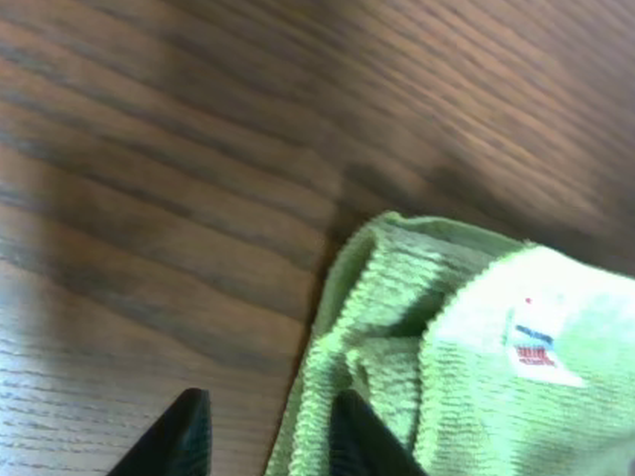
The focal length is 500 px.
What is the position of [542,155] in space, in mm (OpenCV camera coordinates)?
(86, -32, 200)

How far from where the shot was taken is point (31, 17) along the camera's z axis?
0.110 metres

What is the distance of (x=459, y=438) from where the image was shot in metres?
0.137

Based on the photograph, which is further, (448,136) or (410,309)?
(448,136)

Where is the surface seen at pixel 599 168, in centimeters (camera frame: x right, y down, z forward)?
(11.6, -2.9, 21.7)

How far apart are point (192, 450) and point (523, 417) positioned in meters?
0.113

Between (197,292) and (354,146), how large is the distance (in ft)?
0.219

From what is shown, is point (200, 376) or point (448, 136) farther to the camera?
point (448, 136)

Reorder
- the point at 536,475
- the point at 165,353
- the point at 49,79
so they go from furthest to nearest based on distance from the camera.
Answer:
1. the point at 536,475
2. the point at 165,353
3. the point at 49,79

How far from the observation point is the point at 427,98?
0.558 feet

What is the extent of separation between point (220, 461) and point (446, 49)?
0.501ft

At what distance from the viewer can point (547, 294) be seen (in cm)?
15.6

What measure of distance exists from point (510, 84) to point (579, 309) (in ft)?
0.272

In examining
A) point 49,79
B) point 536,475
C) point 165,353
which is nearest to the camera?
point 49,79

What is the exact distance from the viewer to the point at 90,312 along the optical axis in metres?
0.124

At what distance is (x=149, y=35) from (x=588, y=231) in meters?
0.190

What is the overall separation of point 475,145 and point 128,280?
128mm

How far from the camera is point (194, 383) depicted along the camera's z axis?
0.141m

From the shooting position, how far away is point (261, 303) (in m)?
0.148

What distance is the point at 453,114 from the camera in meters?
0.176

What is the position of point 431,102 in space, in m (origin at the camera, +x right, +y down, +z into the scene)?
(0.038, -0.046, 0.171)

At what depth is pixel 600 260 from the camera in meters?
0.225

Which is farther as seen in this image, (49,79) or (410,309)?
(410,309)
